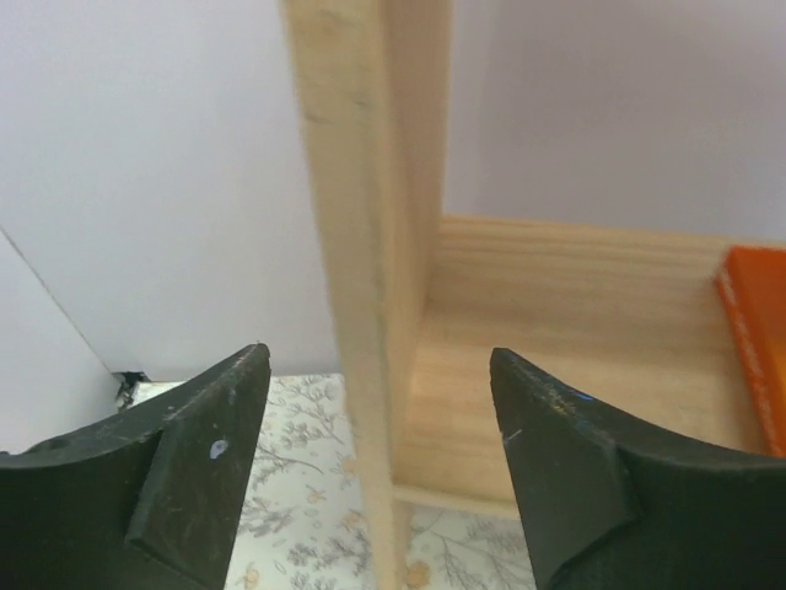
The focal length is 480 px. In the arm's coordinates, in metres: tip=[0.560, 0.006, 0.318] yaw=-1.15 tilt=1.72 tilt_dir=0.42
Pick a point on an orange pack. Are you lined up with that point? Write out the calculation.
Orange pack: pixel (752, 277)
Where the gripper would land, going straight down: (378, 357)
Gap right in the picture ~ 0.194 m
Gap up in the picture ~ 0.097 m
Picture right, in the arm's axes = (cos(yaw), sin(yaw)) = (cos(-1.15), sin(-1.15)) = (0.408, -0.913)
Picture up, in the arm's axes = (-sin(yaw), cos(yaw)) = (0.913, 0.408)
Move = gap right * picture right + gap up * picture up = 0.194 * (0.408, -0.913) + 0.097 * (0.913, 0.408) = (0.168, -0.138) m
New position = tip + move = (0.560, 0.006) + (0.168, -0.138) = (0.728, -0.132) m
Distance to move = sqrt(0.168**2 + (-0.138)**2) = 0.217 m
Lined up (within 0.02 m)? 0.217 >= 0.02, so no
